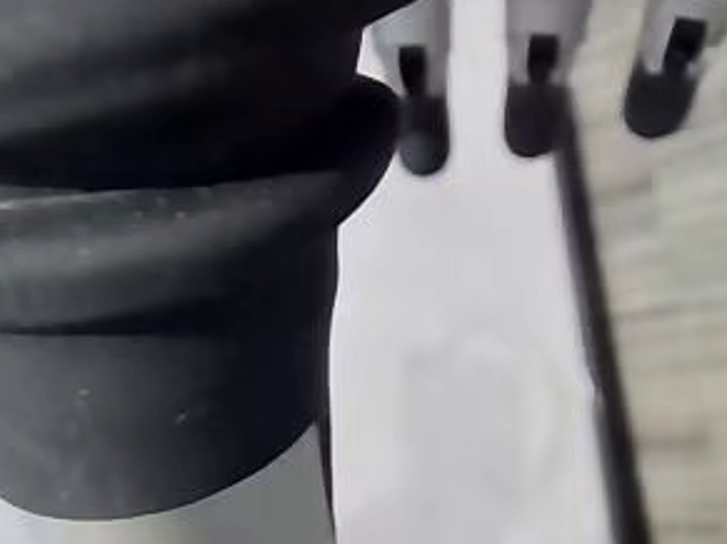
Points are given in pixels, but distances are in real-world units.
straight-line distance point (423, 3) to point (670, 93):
9.0 cm.
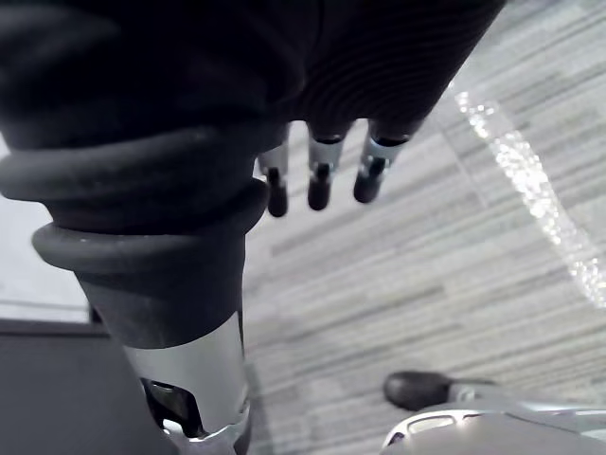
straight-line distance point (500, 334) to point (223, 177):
56.3 cm.
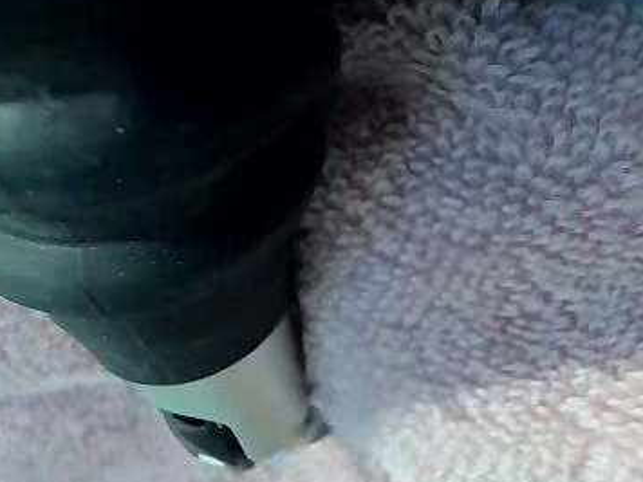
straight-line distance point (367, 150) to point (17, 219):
3.8 cm.
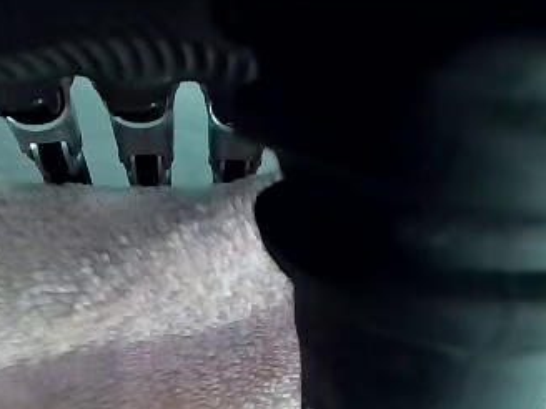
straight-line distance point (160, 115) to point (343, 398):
8.6 cm.
